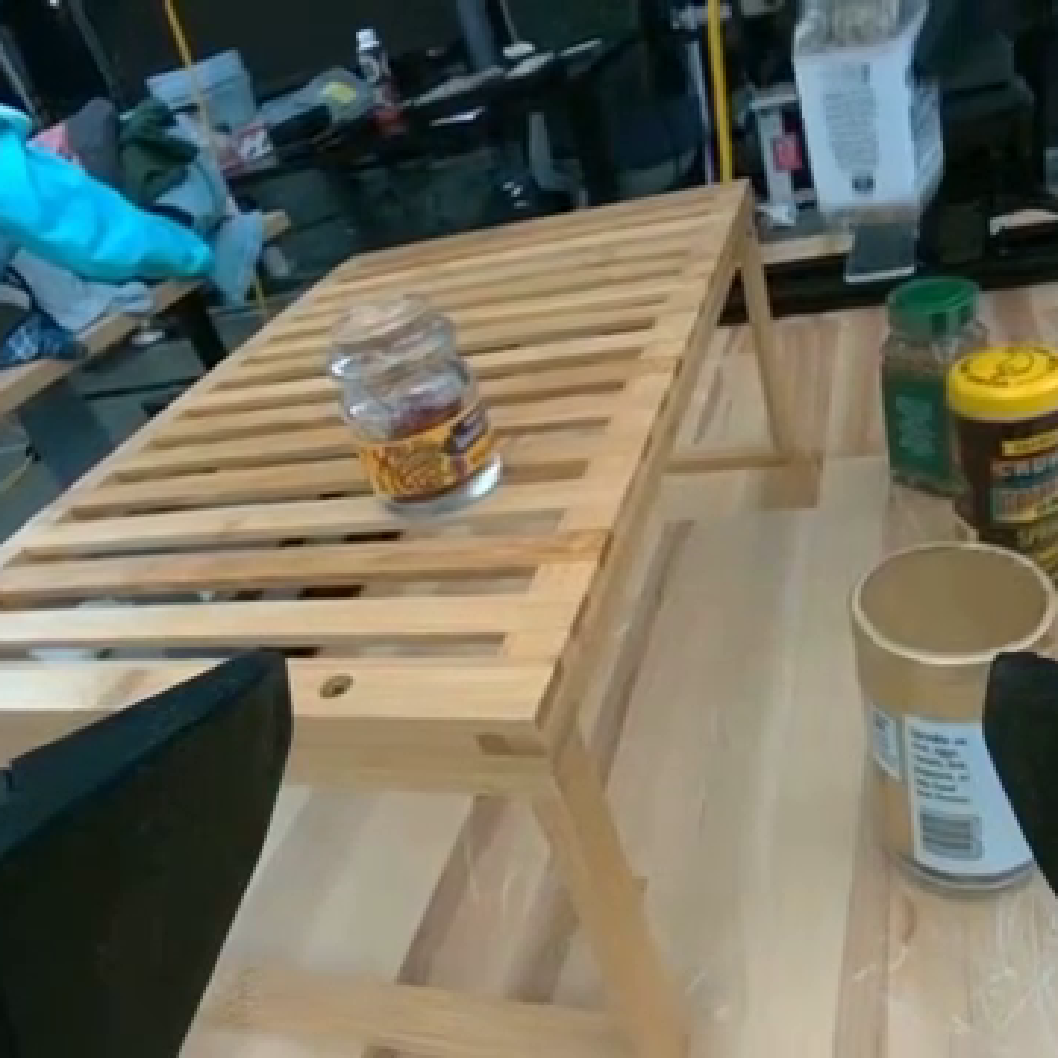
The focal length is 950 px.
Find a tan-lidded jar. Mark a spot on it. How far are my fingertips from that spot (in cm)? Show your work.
Where the fingertips would meet: at (639, 705), depth ~ 11.0 cm
Tan-lidded jar: at (950, 603), depth ~ 31.9 cm
Ahead = object depth - fingertip depth = 31.9 - 11.0 = 20.9 cm
Right of the fingertips ~ 12.5 cm
Down from the fingertips ~ 0.3 cm
Total distance = sqrt(ahead**2 + right**2 + down**2) = sqrt(20.9**2 + 12.5**2 + 0.3**2) = 24.4 cm
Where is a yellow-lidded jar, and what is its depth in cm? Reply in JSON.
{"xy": [1009, 380], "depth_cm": 37.6}
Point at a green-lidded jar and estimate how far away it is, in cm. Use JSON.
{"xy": [938, 333], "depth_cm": 45.9}
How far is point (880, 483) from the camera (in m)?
0.587
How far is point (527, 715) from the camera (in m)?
0.213
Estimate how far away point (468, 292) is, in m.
0.479
